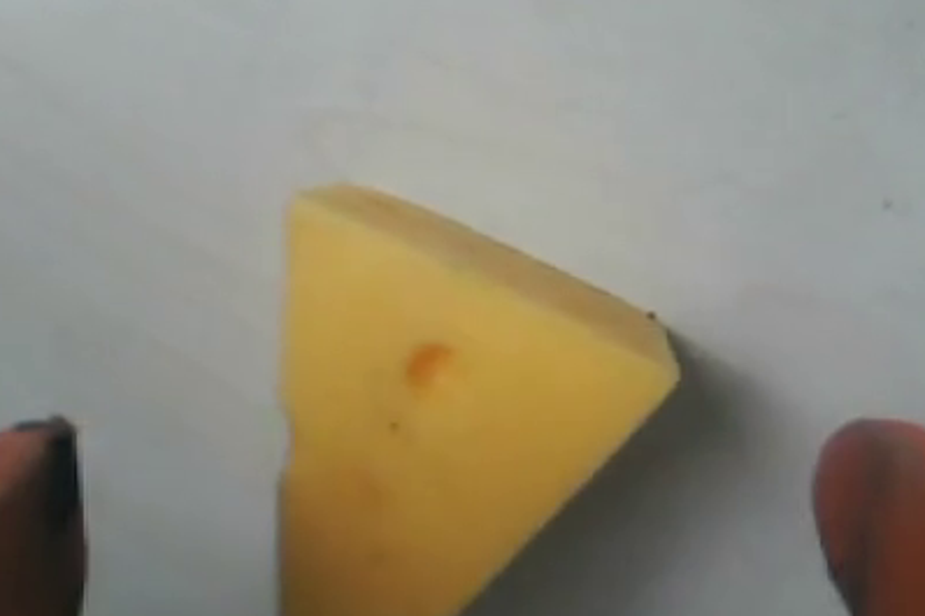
Looking down the gripper's axis, the fingertips are behind the cheese at pixel (414,526) by 1.5 cm.
In the wrist camera view, aligning the jaws with the cheese at pixel (414,526) takes a move of 0.7 cm to the left and 1.4 cm down.
